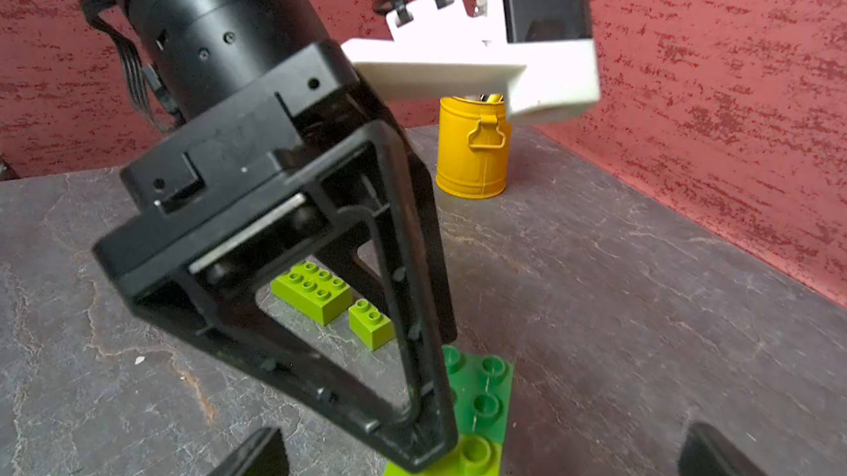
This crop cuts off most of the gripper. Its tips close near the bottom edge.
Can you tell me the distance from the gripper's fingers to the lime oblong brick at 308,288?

Estimated at 289 millimeters.

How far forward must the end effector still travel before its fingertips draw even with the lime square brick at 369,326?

191 millimeters.

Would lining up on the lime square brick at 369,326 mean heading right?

No

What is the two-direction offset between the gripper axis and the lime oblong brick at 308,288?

Shift 137 millimeters left and 124 millimeters down.

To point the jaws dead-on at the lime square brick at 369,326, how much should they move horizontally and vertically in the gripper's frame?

Move the gripper 83 millimeters left and 133 millimeters down.

